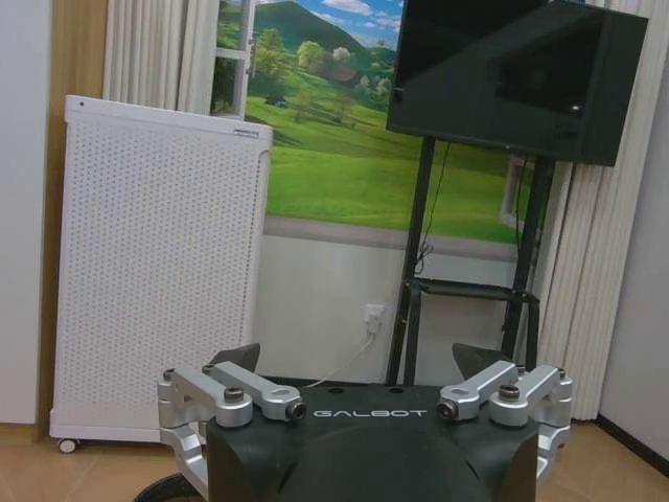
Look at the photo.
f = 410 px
<question>How far away from the viewer does the surface at (467,300) sit? [feet]</question>
<answer>6.2 feet or so.</answer>
<question>Quick one: depth of the surface at (282,86)? [feet]</question>
<answer>Maybe 5.4 feet.</answer>
<question>Can you tell if the surface at (71,305) is closer to the camera than the surface at (164,108)? Reply YES or NO.</question>
<answer>YES</answer>
<question>What distance separates the surface at (584,438) from the camera? [feet]</question>
<answer>Depth: 5.8 feet.</answer>
<question>Compute the depth of the surface at (452,139) in camera coordinates. [feet]</question>
<answer>Looks like 5.0 feet.</answer>
<question>In this picture, how far from the camera is the surface at (488,276)? [feet]</question>
<answer>Somewhere near 6.2 feet.</answer>
<question>How far do you reckon the surface at (584,438) is from the surface at (282,86)? [feet]</question>
<answer>Around 6.4 feet.</answer>
